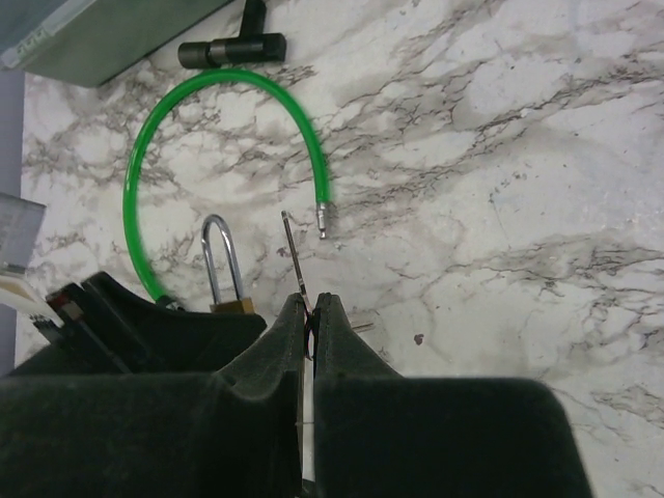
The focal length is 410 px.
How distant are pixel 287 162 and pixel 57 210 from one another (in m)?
0.409

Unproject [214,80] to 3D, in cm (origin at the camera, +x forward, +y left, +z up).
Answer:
(43.3, 13.0, 18.4)

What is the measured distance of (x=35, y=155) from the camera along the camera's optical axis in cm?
62.1

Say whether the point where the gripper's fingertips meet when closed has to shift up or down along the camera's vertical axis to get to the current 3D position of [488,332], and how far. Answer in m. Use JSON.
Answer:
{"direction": "down", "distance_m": 0.040}

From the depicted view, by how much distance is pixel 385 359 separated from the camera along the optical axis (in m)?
0.337

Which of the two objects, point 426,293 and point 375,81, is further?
point 375,81

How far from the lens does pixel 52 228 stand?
1.941 feet

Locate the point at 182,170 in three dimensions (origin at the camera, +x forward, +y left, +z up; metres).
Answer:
(0.460, 0.174, 0.092)

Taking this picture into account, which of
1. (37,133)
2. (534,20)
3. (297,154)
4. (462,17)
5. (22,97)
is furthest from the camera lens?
(22,97)

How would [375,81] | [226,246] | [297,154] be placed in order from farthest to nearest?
[226,246], [297,154], [375,81]

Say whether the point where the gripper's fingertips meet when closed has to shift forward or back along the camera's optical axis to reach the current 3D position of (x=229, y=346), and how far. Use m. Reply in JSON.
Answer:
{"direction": "forward", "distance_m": 0.125}

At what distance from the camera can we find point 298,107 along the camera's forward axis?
0.377 metres

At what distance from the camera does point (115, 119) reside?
52.4cm

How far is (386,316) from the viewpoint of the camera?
33.7cm

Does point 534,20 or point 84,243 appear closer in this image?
point 534,20

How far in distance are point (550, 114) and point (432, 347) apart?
19.0 cm

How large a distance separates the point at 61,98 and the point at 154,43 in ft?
0.741

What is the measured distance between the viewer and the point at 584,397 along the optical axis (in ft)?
0.881

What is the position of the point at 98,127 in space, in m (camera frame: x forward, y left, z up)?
(0.543, 0.320, 0.168)

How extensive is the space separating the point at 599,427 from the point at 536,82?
240 mm

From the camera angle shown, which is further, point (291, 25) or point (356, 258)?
point (291, 25)

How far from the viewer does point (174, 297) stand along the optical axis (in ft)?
1.509

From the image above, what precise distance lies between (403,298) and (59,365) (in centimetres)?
23.6

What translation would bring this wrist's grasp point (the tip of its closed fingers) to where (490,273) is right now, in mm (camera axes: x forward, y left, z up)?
(151, -120, 4)

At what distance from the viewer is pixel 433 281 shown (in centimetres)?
32.0

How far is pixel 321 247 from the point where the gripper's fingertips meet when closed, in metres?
0.222

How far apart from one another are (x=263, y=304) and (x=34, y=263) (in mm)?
442
